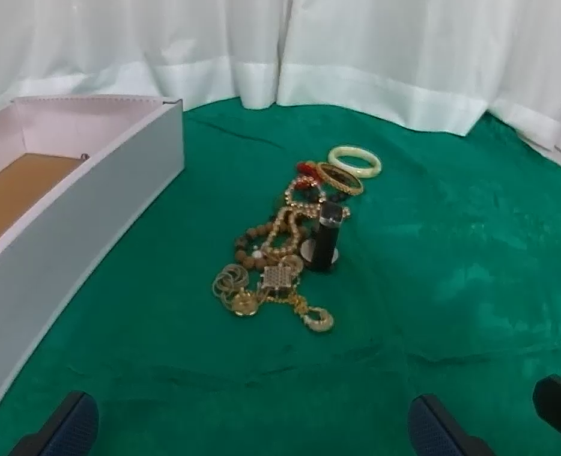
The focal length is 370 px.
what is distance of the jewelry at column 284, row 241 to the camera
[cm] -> 36.8
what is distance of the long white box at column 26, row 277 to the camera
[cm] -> 22.9
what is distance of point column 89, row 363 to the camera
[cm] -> 24.0
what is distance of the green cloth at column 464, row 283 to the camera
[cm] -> 35.1
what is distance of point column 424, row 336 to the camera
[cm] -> 29.3
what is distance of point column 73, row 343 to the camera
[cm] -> 25.4
